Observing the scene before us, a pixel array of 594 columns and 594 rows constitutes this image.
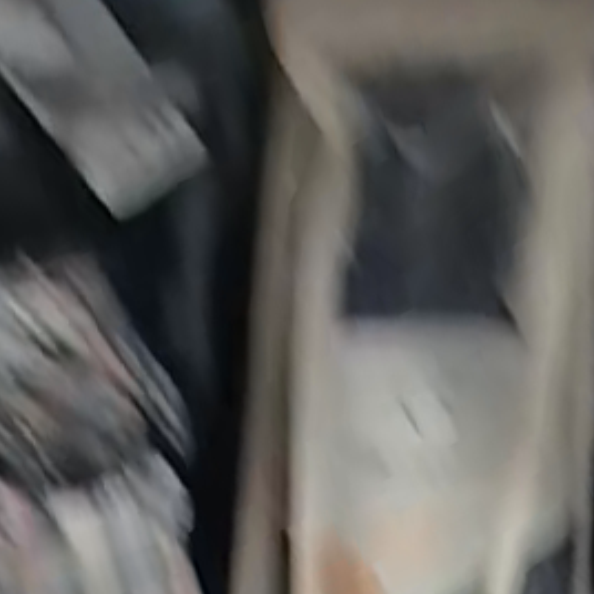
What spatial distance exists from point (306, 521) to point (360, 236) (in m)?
0.10

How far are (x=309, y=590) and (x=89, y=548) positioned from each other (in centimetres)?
8.2

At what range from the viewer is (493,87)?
1.260ft

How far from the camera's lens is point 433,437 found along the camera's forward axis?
1.359 feet

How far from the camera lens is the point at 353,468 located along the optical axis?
41.7 centimetres

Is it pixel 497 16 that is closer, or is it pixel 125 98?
pixel 497 16

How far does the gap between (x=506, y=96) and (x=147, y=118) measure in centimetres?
13.0

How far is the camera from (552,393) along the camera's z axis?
0.43 m

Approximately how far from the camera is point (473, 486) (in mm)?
423

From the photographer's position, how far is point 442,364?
1.339 ft

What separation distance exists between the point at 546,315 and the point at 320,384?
76mm

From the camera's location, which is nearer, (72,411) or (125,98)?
(72,411)

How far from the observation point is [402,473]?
0.42 m

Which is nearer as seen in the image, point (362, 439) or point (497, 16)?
point (497, 16)

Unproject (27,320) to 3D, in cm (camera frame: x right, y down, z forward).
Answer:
(-7.6, 0.7, 37.3)

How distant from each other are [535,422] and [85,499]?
0.15m

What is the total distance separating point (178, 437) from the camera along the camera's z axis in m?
0.42

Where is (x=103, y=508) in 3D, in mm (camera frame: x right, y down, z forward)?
(-60, 65, 397)

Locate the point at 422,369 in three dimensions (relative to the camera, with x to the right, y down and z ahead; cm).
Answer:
(3.9, 2.3, 40.6)

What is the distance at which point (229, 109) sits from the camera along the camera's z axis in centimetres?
55.2
